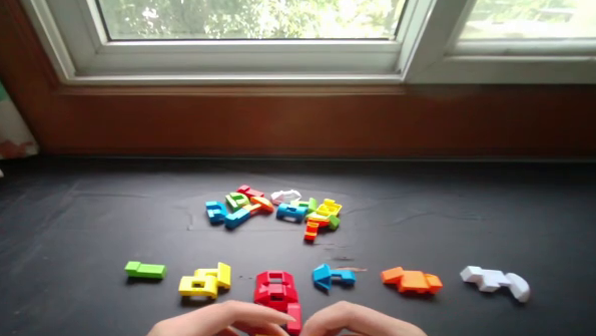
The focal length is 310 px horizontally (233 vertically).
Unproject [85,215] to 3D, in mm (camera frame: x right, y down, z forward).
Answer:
(-278, 77, 367)

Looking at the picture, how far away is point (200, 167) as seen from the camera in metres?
0.556

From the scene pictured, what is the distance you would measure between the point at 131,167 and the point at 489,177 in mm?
601

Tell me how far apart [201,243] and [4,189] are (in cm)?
35.3

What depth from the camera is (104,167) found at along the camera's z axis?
0.522 m

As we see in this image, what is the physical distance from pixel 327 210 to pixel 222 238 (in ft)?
0.473

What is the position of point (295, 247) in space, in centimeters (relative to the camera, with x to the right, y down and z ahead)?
(-0.1, 12.2, 35.5)

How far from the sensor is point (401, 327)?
185 millimetres

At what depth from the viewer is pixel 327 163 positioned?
597 mm

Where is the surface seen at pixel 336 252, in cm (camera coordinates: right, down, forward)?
(4.5, 12.8, 35.5)

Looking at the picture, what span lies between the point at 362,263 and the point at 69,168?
1.724 ft

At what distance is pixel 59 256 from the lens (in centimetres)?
29.2

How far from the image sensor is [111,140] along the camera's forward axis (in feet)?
1.778

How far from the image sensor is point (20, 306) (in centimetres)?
22.4

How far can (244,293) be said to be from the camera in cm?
27.9

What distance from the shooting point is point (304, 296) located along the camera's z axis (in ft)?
0.946
